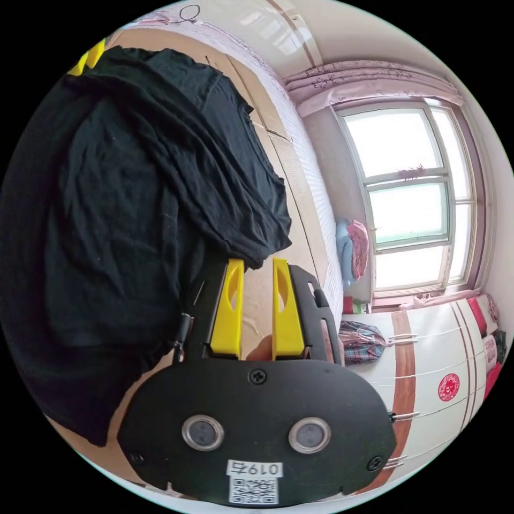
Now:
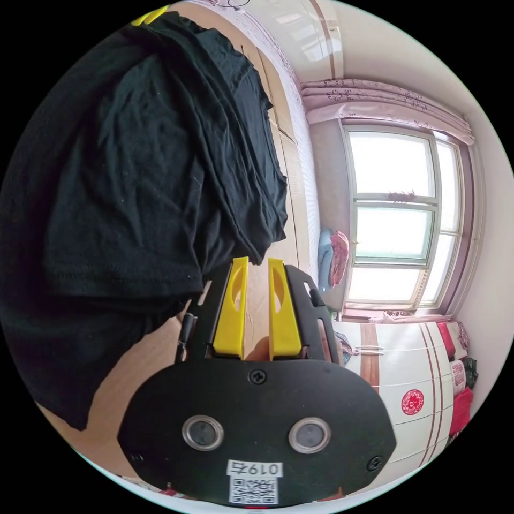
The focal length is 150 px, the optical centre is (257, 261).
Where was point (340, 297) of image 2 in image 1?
[367, 288]
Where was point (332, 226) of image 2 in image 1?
[347, 216]
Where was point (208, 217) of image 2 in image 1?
[190, 248]
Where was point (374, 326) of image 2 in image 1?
[405, 313]
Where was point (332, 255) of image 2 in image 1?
[351, 246]
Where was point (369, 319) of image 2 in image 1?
[399, 306]
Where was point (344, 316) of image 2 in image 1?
[373, 307]
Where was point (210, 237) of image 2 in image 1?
[194, 270]
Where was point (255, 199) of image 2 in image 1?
[244, 215]
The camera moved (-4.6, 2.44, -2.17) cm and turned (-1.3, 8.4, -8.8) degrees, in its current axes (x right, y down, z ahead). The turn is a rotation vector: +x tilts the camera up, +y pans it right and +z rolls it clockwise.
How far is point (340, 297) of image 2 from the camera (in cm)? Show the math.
In image 1: (367, 288)
Lens distortion: too large to triangulate
Depth by eye ≈ 283.7 cm
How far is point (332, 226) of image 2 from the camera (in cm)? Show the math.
In image 1: (347, 216)
Lens distortion: too large to triangulate
Depth by eye ≈ 238.6 cm
